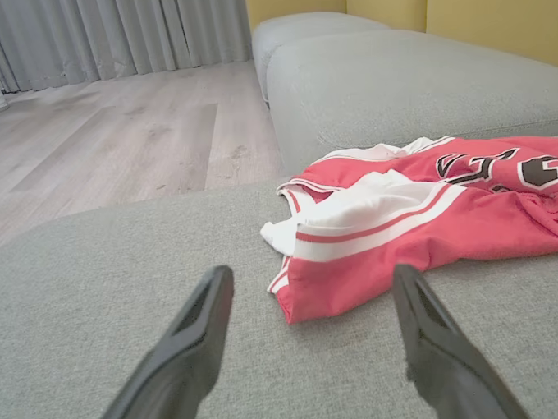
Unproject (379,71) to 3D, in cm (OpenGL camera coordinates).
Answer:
(20.3, 27.5, -81.6)

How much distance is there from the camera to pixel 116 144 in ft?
6.261

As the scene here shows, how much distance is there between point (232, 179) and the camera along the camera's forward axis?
4.505 ft

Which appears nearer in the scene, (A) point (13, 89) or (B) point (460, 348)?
(B) point (460, 348)

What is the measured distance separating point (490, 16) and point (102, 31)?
3139 mm

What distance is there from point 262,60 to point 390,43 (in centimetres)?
78.2

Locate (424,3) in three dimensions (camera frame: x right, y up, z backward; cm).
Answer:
(55.0, 77.5, -153.1)

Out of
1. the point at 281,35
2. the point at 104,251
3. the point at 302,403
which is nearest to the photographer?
the point at 302,403

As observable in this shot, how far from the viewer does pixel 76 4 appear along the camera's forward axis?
10.810 ft

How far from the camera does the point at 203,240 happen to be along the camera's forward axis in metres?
0.317

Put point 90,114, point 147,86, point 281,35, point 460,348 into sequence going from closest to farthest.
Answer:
point 460,348, point 281,35, point 90,114, point 147,86

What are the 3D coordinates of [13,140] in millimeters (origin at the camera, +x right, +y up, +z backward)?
(-1354, 347, -2175)

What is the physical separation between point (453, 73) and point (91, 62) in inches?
135.45

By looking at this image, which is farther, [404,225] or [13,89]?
[13,89]

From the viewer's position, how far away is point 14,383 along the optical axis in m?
0.219

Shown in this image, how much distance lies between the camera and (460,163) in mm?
306

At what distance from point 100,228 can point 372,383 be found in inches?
11.57

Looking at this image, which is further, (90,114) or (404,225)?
(90,114)

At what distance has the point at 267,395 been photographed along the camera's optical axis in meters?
0.180

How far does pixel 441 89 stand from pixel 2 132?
252.2 cm

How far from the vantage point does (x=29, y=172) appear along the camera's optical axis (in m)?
1.713

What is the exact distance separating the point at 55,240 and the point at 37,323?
0.432ft

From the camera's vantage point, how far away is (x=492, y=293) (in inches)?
8.22
